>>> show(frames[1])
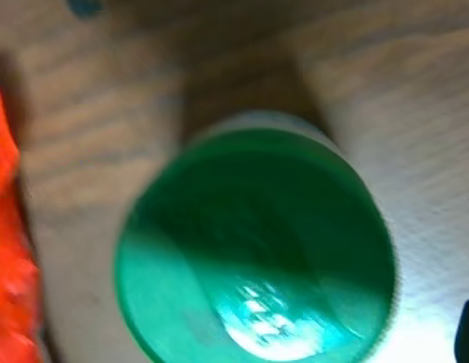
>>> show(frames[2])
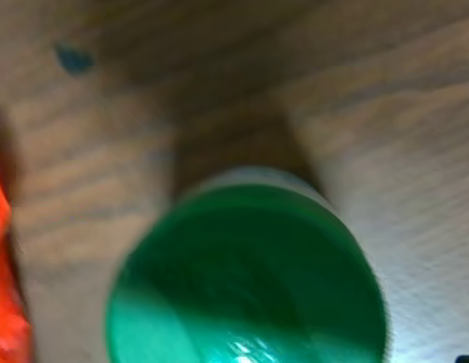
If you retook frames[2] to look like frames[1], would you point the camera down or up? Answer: Down
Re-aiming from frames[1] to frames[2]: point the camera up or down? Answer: Up
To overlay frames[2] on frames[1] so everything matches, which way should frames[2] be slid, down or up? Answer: Up
